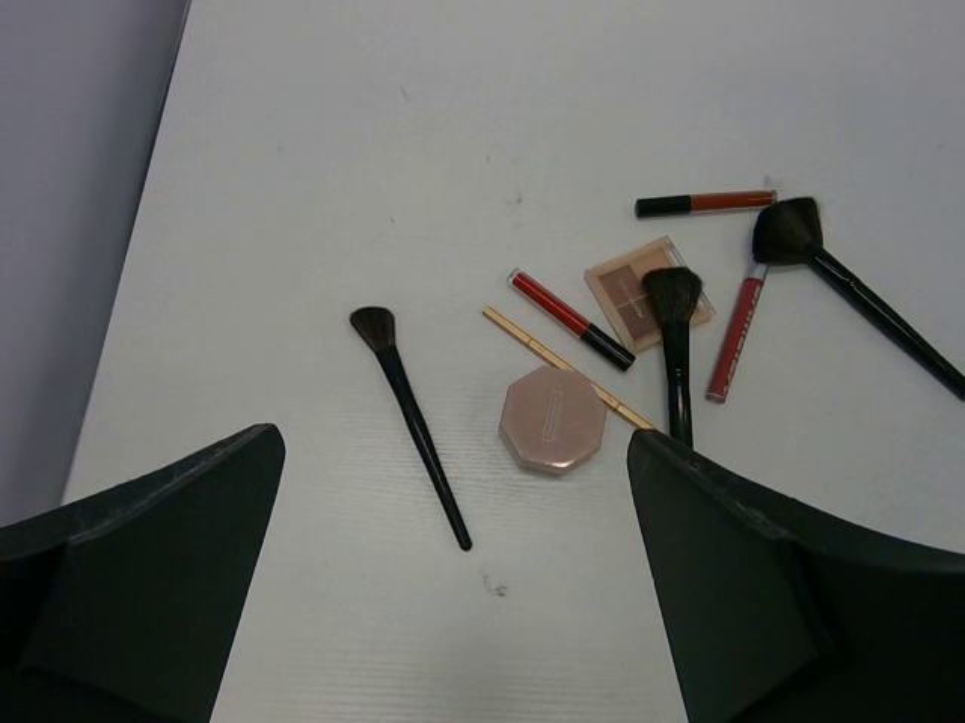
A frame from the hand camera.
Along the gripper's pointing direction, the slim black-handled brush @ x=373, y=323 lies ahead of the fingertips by 20 cm.
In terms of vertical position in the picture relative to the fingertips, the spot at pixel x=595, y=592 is further down.
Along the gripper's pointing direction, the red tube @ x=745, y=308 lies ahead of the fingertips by 21 cm.
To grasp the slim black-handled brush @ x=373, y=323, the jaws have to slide left.
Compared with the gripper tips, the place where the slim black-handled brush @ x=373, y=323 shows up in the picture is higher.
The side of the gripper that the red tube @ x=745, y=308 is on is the right.
